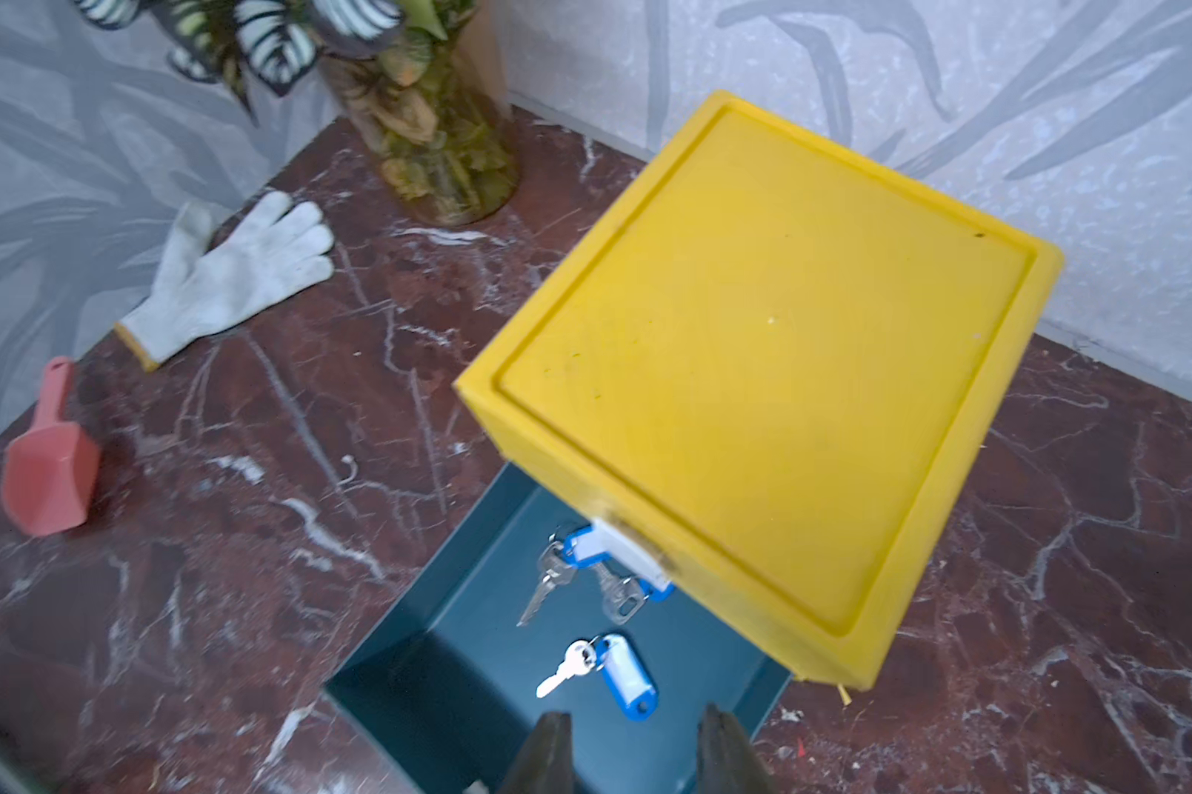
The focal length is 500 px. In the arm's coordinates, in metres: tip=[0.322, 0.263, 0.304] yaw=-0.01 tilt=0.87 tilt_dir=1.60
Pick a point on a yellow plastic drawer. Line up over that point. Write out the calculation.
Yellow plastic drawer: pixel (745, 381)
Spot straight below the gripper: (649, 696)
Gap right in the image: about 0.042 m
Gap up in the image: about 0.114 m
Image right, in the arm's axes = (cos(yaw), sin(yaw)) = (cos(-0.01), sin(-0.01)) = (1.000, -0.010)
Image up, in the arm's axes = (-sin(yaw), cos(yaw)) = (0.010, 1.000)
Move = gap right * image right + gap up * image up = 0.042 * (1.000, -0.010) + 0.114 * (0.010, 1.000) = (0.043, 0.114) m
Goal = tip + move = (0.322, 0.263) + (0.043, 0.114) = (0.365, 0.377) m
Length of the move = sqrt(0.043^2 + 0.114^2) = 0.122 m
Lined up to begin with (within 0.02 m)? 0.122 >= 0.02, so no
